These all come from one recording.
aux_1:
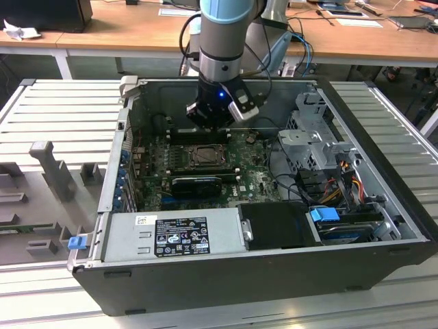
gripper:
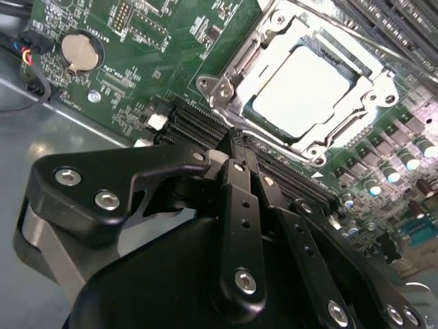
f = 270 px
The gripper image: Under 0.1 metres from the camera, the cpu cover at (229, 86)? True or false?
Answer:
False.
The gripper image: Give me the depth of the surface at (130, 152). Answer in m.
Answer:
About 0.092 metres.
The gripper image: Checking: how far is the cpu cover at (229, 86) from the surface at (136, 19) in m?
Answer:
About 0.060 metres.
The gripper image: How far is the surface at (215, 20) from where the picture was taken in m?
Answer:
About 0.140 metres.
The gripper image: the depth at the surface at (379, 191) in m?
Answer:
About 0.189 metres.
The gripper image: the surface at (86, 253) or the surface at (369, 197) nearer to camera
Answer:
The surface at (86, 253).
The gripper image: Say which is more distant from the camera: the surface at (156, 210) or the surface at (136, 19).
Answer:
The surface at (136, 19).
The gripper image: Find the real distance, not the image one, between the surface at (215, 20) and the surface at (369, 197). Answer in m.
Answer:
About 0.164 metres.
